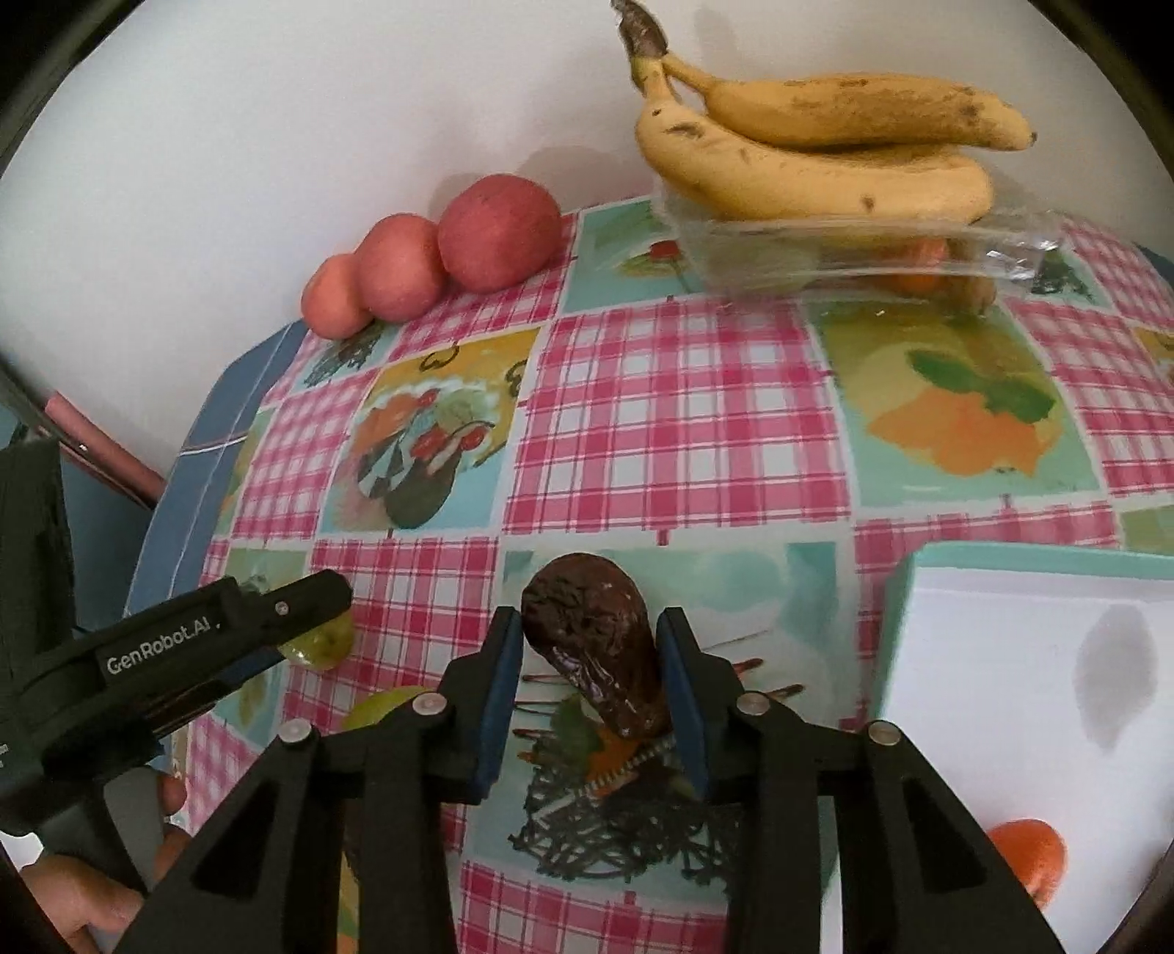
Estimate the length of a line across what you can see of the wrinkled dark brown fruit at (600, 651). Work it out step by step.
True span ≈ 2.8 cm
Edges: (569, 682), (646, 609)
Span in pixels = sqrt((646 - 569)^2 + (682 - 609)^2) = 106 px
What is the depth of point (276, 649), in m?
0.156
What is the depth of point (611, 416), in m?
0.175
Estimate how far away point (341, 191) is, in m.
0.275
